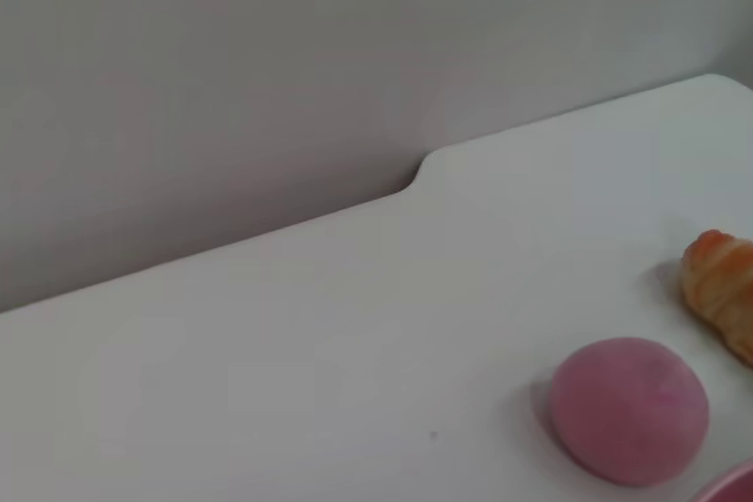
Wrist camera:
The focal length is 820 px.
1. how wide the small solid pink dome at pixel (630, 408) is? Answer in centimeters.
Best guess: 6.4 centimeters.
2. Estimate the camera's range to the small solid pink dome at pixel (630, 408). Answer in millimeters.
That's 329 millimeters.
